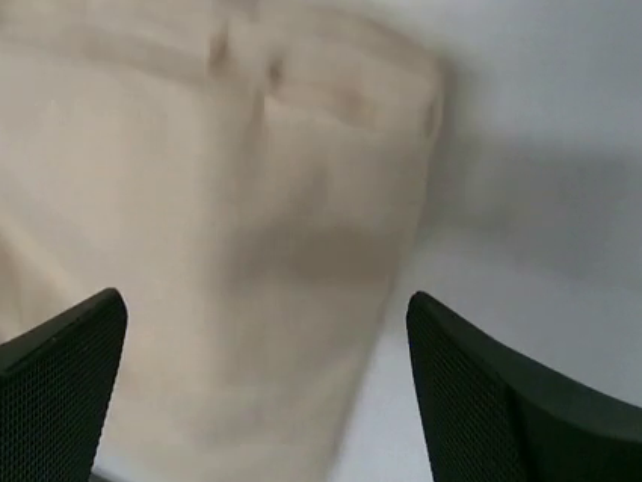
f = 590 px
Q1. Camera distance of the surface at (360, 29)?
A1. Looks like 191 mm.

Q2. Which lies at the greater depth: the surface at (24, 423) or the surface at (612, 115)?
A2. My answer is the surface at (612, 115).

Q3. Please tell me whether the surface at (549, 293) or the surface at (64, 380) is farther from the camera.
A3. I'd go with the surface at (549, 293).

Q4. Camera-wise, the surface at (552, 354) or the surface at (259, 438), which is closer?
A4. I'd say the surface at (552, 354).

